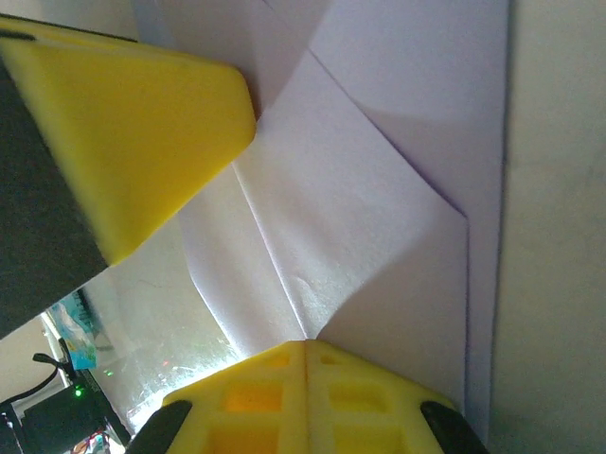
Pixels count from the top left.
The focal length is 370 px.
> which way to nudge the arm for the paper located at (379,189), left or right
right
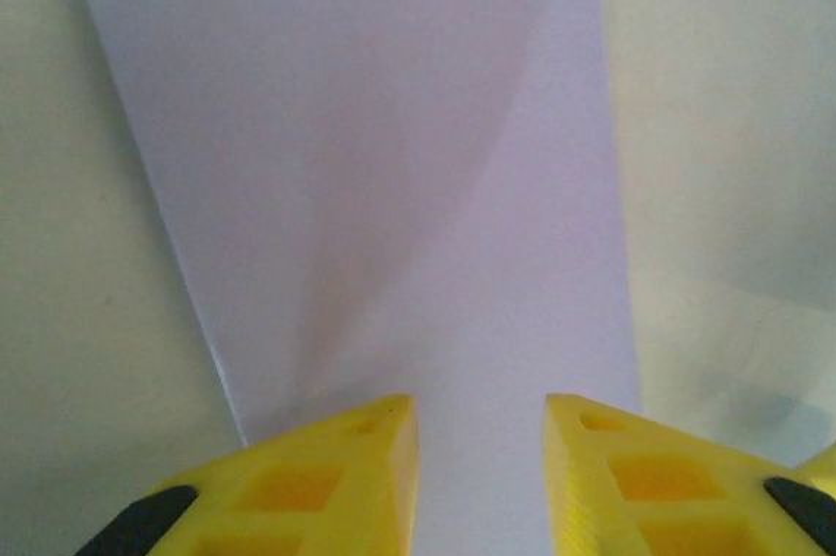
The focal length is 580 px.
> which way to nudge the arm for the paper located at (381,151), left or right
left
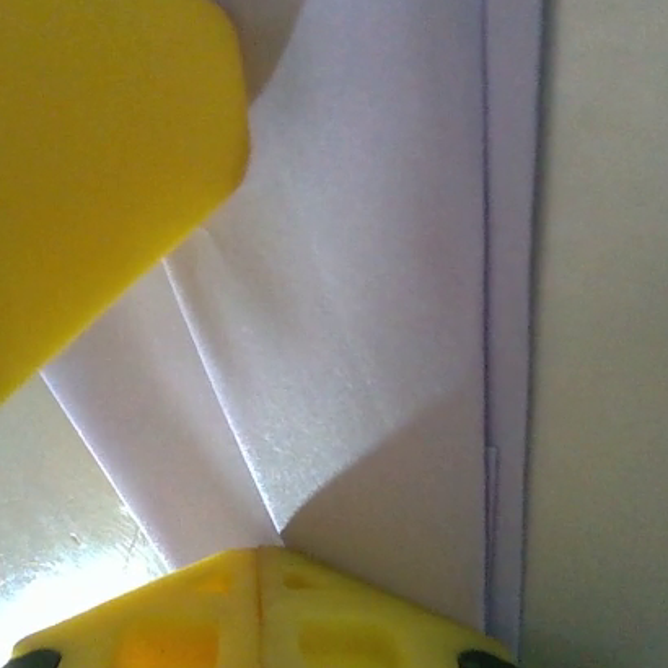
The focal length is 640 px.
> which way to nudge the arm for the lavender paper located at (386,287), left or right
right
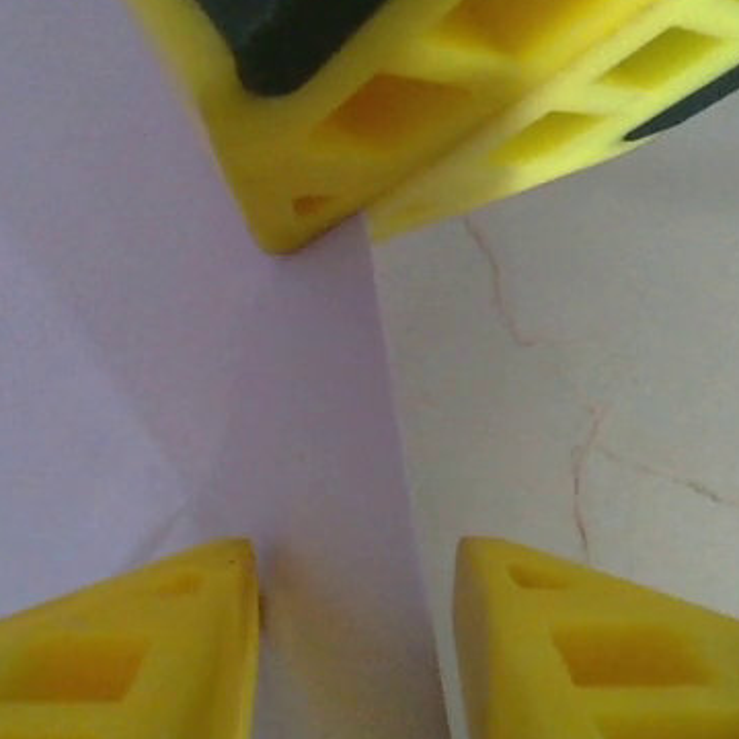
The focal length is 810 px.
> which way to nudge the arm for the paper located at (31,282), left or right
left
